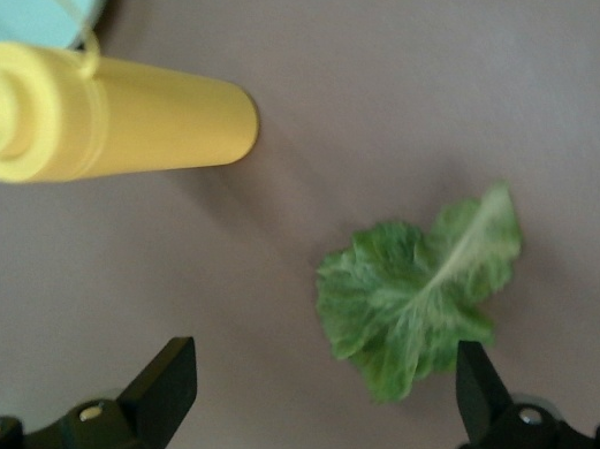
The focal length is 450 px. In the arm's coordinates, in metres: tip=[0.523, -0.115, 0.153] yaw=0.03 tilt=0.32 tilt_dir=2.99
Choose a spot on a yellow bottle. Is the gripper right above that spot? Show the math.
Yellow bottle: at (63, 123)
Where the gripper would land: (408, 262)
Offset right in the picture ≈ -0.117 m
Offset up in the picture ≈ 0.088 m
Picture right, in the arm's axes = (cos(yaw), sin(yaw)) = (cos(0.03), sin(0.03)) = (1.000, 0.030)
Picture up, in the arm's axes = (-sin(yaw), cos(yaw)) = (-0.030, 1.000)
Move = offset right · picture right + offset up · picture up = -0.117 · (1.000, 0.030) + 0.088 · (-0.030, 1.000) = (-0.120, 0.084) m
Target = tip + move = (0.523, -0.115) + (-0.120, 0.084) = (0.403, -0.031) m
Distance to move = √((-0.120)² + 0.084²) = 0.146 m
Lined up (within 0.02 m)? 0.146 ≥ 0.02, so no
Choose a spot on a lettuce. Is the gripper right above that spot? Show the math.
Lettuce: at (401, 293)
Where the gripper would land: (408, 262)
Offset right in the picture ≈ -0.003 m
Offset up in the picture ≈ -0.019 m
Picture right, in the arm's axes = (cos(yaw), sin(yaw)) = (cos(0.03), sin(0.03)) = (1.000, 0.030)
Picture up, in the arm's axes = (-sin(yaw), cos(yaw)) = (-0.030, 1.000)
Move = offset right · picture right + offset up · picture up = -0.003 · (1.000, 0.030) + (-0.019) · (-0.030, 1.000) = (-0.002, -0.019) m
Target = tip + move = (0.523, -0.115) + (-0.002, -0.019) = (0.521, -0.134) m
Distance to move = √((-0.002)² + (-0.019)²) = 0.019 m
Lined up (within 0.02 m)? 0.019 < 0.02, so yes
